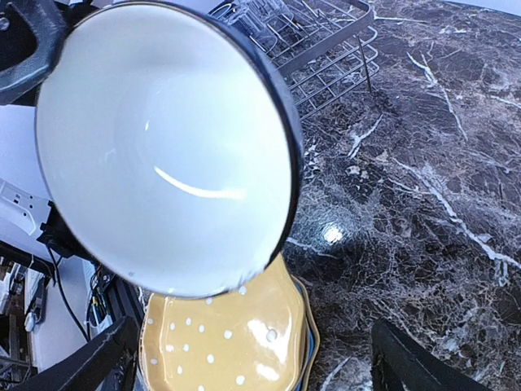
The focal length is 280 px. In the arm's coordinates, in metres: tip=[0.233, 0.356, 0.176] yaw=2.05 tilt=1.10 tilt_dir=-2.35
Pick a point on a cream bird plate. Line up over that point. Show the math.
Cream bird plate: pixel (239, 340)
Spot straight below the gripper: (354, 340)
Offset right in the image ~ -0.079 m
Offset up in the image ~ 0.006 m
Image right, in the arm's axes = (cos(yaw), sin(yaw)) = (cos(2.05), sin(2.05)) = (-0.461, 0.887)
Image up, in the arm's axes = (-sin(yaw), cos(yaw)) = (-0.887, -0.461)
Move = offset right * image right + offset up * image up = -0.079 * (-0.461, 0.887) + 0.006 * (-0.887, -0.461) = (0.031, -0.073) m
Target = tip + move = (0.233, 0.356) + (0.031, -0.073) = (0.264, 0.283) m
Length of the move = sqrt(0.031**2 + (-0.073)**2) = 0.079 m
Lined up to begin with (within 0.02 m)? 0.079 >= 0.02, so no
